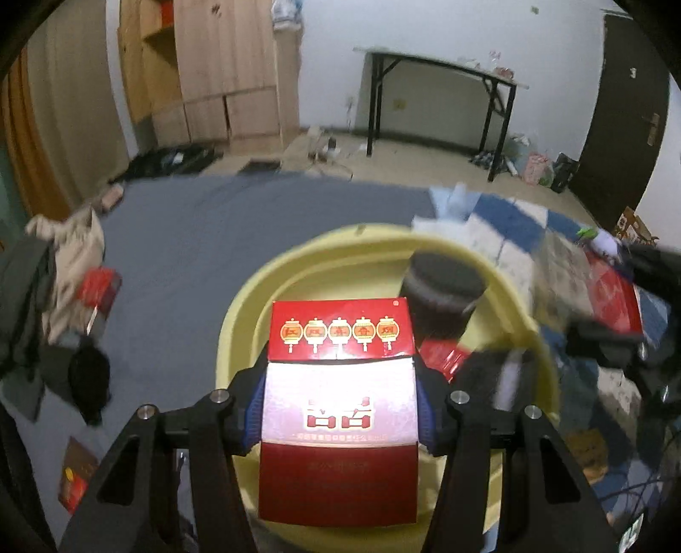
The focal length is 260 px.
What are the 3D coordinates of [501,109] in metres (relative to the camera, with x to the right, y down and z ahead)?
(1.057, -1.116, 1.158)

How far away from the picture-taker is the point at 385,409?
0.077 metres

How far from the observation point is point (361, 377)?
0.273 feet

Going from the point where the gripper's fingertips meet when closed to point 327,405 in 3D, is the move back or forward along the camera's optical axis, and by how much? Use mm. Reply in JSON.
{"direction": "back", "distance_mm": 52}

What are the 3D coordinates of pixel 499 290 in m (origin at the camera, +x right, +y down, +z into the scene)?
(0.149, 0.007, 0.207)

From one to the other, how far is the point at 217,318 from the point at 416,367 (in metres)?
0.190

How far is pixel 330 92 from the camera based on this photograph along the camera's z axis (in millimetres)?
1511

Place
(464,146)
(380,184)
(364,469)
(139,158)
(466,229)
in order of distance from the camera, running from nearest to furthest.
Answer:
(364,469)
(466,229)
(380,184)
(139,158)
(464,146)

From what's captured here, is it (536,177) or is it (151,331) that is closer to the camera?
(151,331)

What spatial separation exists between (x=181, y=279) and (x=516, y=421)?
29.2cm

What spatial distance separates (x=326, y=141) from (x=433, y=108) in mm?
817

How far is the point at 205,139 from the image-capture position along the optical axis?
143.3 centimetres

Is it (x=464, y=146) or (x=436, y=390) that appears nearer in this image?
(x=436, y=390)

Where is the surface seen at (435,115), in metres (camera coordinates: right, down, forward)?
(0.702, -1.197, 1.499)

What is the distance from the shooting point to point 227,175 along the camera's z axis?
37.1cm

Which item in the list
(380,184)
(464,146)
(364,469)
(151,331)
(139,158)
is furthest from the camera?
(464,146)

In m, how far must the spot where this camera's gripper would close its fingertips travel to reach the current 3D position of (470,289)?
0.114

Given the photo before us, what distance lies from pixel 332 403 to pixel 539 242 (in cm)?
35.8

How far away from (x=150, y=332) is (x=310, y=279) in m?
0.168

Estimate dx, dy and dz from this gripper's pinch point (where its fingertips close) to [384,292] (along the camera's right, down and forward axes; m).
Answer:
(0.044, -0.025, 0.109)

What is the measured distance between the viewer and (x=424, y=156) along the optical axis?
1.532m

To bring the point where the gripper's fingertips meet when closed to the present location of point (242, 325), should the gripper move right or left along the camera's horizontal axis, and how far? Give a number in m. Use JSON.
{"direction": "left", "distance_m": 0.072}

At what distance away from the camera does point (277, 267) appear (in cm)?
22.1

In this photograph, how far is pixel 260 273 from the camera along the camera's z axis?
0.713 ft

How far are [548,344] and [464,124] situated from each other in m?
1.911

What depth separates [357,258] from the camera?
236 millimetres

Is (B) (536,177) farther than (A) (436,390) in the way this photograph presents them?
Yes
